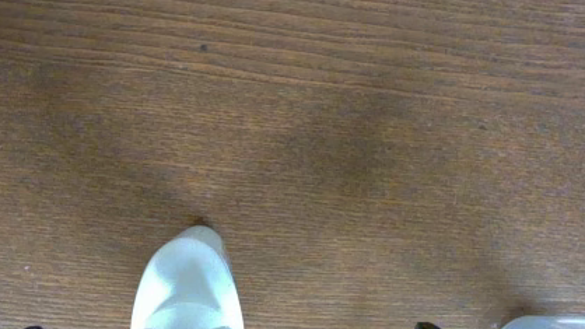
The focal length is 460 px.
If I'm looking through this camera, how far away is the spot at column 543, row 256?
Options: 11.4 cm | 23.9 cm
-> 23.9 cm
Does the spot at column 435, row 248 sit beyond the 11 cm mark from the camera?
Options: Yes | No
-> Yes
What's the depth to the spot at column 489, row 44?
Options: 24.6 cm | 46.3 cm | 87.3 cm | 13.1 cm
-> 24.6 cm
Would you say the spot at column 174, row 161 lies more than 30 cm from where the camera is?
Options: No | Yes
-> No
